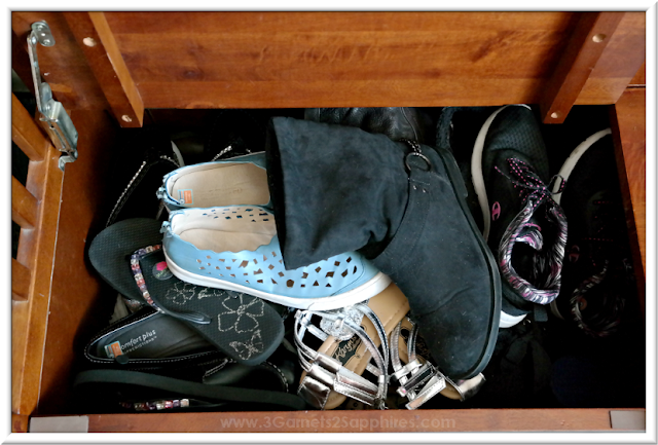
The actual length of the light blue sandal at [261, 261] is close to 254 mm.
Lengthwise, the black sneaker at [518, 211] comes in at around 251 mm.
To fit around the black sneaker at [518, 211], the fingers should spread 90 mm.
Measured along its longest side, the black suede boot at [391, 228] is about 323 mm.
The segment joining the black flip flop at [174, 394] and the black suede boot at [391, 228] has a length of 304 mm.
The span of the light blue sandal at [261, 261] from edge to edge is 94 mm.
The object referred to as the black flip flop at [174, 394] is roughly 256 mm long.
